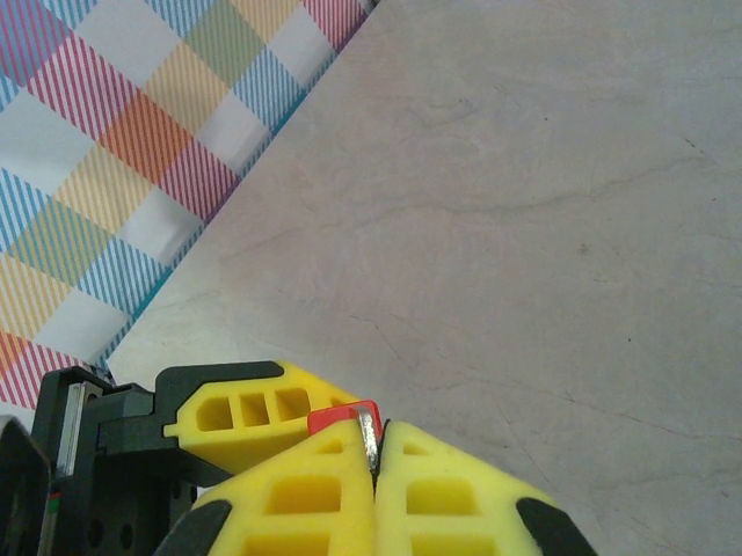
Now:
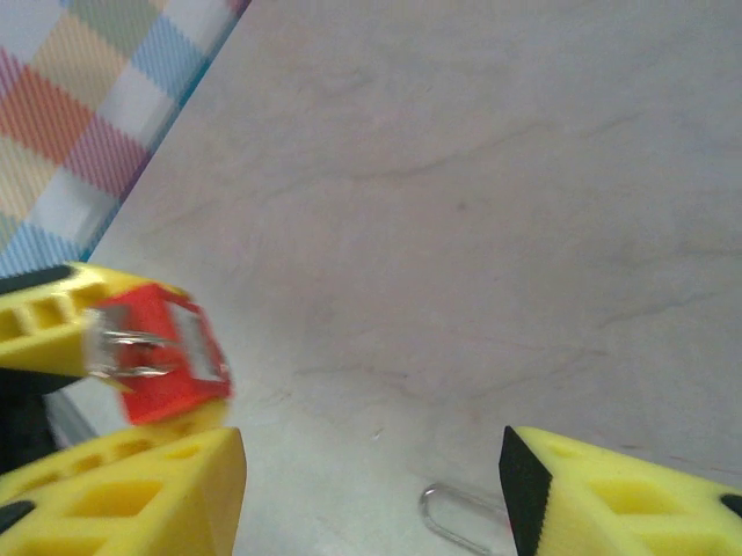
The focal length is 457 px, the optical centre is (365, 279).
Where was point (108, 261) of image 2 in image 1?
[186, 281]
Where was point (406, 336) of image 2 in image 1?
[508, 397]
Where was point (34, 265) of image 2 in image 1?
[118, 279]
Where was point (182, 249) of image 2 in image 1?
[260, 275]
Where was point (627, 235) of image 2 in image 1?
out of view
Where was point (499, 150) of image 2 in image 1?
[633, 187]
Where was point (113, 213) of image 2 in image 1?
[197, 235]
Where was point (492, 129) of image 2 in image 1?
[623, 163]
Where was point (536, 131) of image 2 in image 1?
[683, 167]
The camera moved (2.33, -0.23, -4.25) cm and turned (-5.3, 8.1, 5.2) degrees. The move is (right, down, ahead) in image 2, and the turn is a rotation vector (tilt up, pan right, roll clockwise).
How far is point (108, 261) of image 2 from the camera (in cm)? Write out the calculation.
In image 1: (186, 281)
Lens distortion: small
With the camera's turn undone = (186, 281) rotated by (5.3, -8.1, -5.2) degrees = (105, 258)
Shift in x = 105 - 108 = -3 px, too small to triangulate
Estimated depth ≈ 59.7 cm
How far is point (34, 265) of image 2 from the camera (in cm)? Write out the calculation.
In image 1: (118, 279)
Lens distortion: small
With the camera's turn undone = (118, 279) rotated by (5.3, -8.1, -5.2) degrees = (26, 262)
Shift in x = 26 - 34 = -8 px, too small to triangulate
Estimated depth ≈ 62.1 cm
